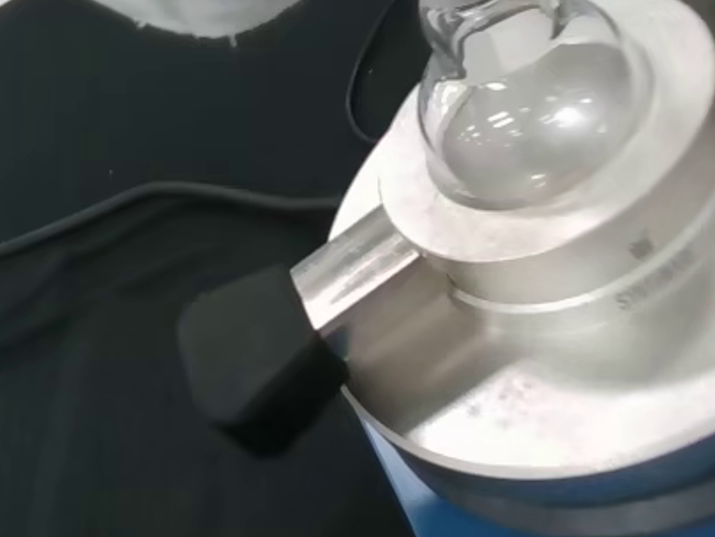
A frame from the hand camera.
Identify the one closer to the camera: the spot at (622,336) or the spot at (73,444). the spot at (622,336)
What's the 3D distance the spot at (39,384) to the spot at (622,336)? approximately 30.9 centimetres
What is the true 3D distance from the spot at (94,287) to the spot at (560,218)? approximately 32.2 centimetres
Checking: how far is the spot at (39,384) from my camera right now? approximately 46.5 centimetres
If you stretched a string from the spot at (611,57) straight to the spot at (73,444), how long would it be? approximately 29.9 centimetres
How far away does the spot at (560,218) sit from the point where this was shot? approximately 20.6 centimetres
